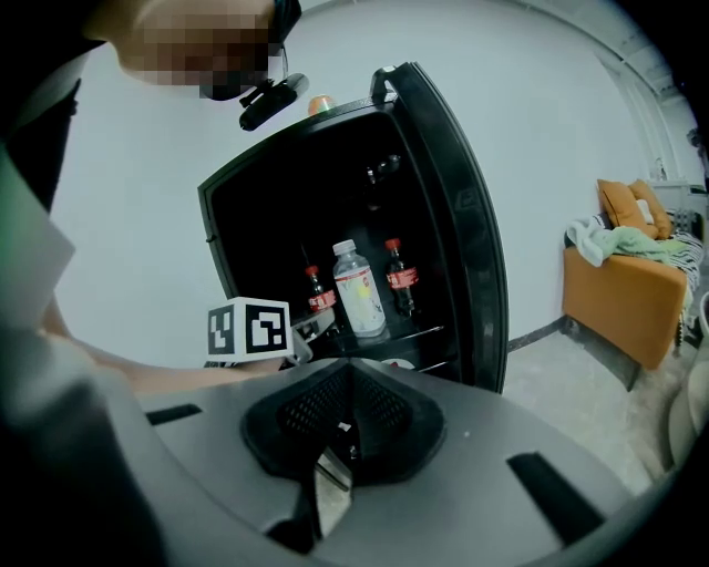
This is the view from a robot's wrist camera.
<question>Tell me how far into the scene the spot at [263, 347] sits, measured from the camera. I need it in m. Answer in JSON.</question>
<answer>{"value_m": 0.154}</answer>
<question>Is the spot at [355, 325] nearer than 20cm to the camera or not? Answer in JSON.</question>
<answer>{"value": false}</answer>
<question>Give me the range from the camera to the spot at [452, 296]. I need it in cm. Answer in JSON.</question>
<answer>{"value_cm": 20.7}</answer>
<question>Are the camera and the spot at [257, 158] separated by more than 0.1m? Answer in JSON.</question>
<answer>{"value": true}</answer>
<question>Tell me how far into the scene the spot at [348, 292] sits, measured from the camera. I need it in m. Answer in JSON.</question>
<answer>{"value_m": 0.291}</answer>
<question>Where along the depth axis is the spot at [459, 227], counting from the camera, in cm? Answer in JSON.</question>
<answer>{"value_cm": 16.6}</answer>
